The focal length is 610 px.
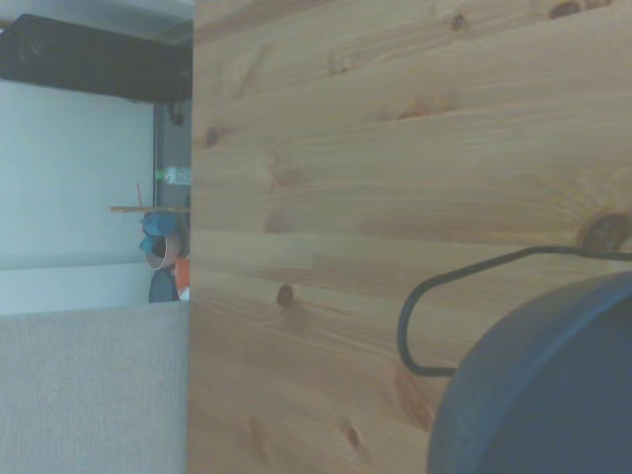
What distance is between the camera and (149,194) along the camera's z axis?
7.443 ft

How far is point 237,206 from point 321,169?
13.5 centimetres

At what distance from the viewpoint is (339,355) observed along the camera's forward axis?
1.655 feet

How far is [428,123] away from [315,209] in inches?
5.34

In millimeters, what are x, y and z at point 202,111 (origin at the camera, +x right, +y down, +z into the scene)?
(-124, -144, 678)

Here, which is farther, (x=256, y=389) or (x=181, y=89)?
(x=181, y=89)

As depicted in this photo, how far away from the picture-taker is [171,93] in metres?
2.123

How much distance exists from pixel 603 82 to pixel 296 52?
0.934 feet

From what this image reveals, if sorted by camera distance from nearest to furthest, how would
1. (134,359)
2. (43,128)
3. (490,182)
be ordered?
(490,182), (134,359), (43,128)

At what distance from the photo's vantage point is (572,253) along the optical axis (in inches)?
13.89

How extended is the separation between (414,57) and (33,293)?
1.883m

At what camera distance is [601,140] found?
1.121 feet

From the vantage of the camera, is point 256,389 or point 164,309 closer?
point 256,389

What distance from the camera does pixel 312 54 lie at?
0.532m

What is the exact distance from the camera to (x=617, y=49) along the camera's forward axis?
33.6cm

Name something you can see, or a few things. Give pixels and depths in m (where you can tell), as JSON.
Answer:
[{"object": "wire rack", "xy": [404, 326]}, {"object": "bowl", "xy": [543, 385]}, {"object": "counter", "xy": [375, 148], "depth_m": 0.474}]

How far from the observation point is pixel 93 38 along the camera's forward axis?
190.3 centimetres

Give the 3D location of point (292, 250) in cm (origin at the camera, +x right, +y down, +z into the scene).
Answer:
(-2.0, 0.9, 55.4)
